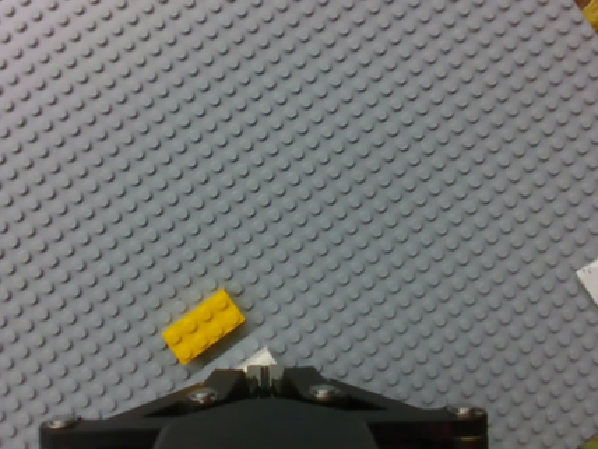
* **depth of the orange-yellow block:** 10.4 inches.
* **object length the orange-yellow block:** 1.3 inches.
* **width of the orange-yellow block in scene:** 0.6 inches.
